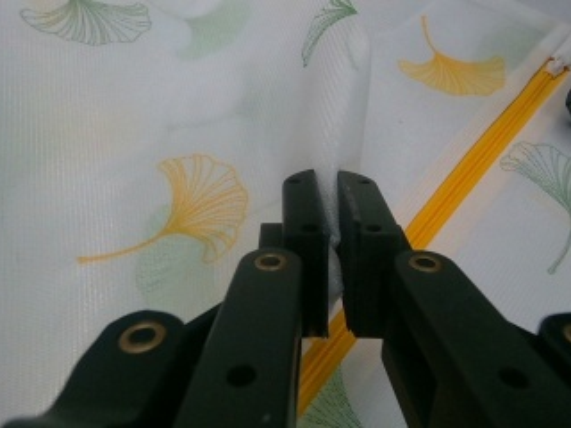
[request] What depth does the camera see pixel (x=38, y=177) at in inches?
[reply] 6.0 inches
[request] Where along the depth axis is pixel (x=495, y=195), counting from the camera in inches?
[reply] 5.9 inches
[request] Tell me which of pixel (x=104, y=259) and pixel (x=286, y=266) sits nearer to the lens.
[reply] pixel (x=286, y=266)
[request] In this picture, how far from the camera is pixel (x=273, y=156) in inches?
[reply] 6.2 inches
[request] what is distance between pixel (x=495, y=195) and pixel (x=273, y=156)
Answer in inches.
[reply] 3.5 inches
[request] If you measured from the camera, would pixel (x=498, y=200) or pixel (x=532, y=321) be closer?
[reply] pixel (x=532, y=321)
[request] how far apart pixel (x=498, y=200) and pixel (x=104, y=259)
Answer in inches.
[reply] 5.8 inches
